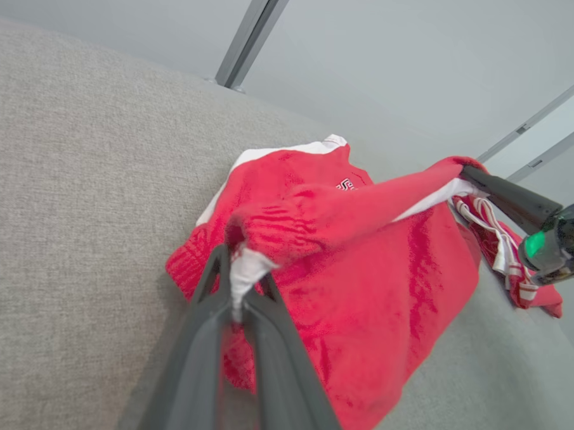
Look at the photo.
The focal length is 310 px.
does point <261, 124> sit closer to the lens than point <120, 408> does
(Y/N) Answer: N
what depth is point <136, 356> at Answer: 12.8 centimeters
At what distance from the camera does point <374, 168> appear? Answer: 43.1 centimeters
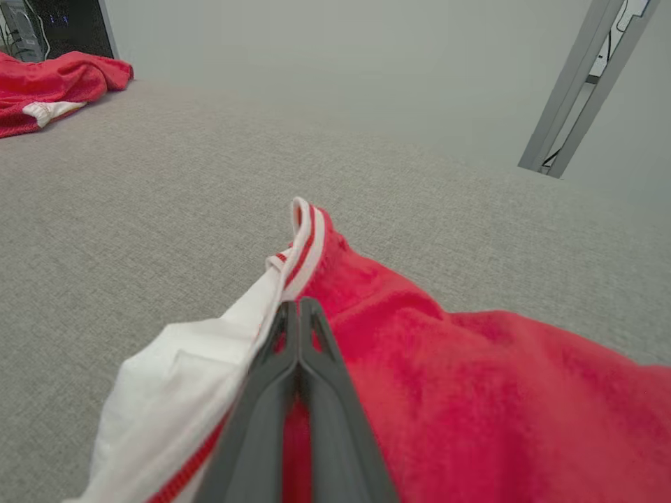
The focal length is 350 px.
does point <370, 198> sit closer to the lens than point <224, 222> does
(Y/N) Answer: N
what depth is point <500, 66> at Answer: 51.3 centimeters
At what distance from the camera does point <630, 50> appear? Answer: 44.6 centimeters
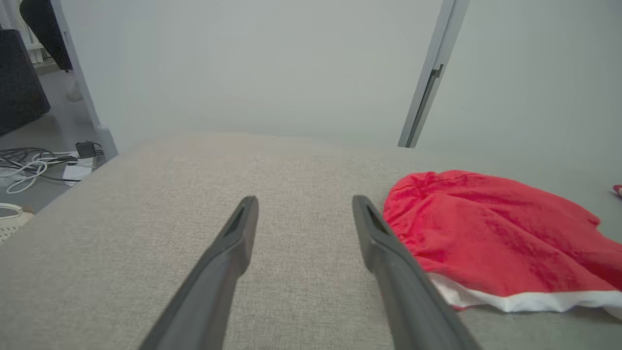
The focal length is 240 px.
does point <339, 104> sit closer to the lens than point <326, 319> does
(Y/N) Answer: N
what depth is point <199, 59> at Answer: 66.1 centimeters
At what distance from the camera does point <335, 75> appear? Answer: 68.0 centimeters
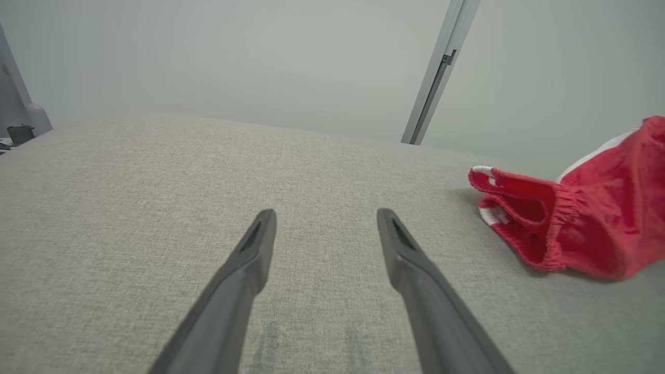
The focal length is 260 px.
does point <54, 227> sit closer to the lens than point <151, 35> does
(Y/N) Answer: Y
what depth is point <282, 57> at Answer: 59.7 centimeters
At what distance from the camera does point <442, 97> appear? Answer: 67.7 centimeters
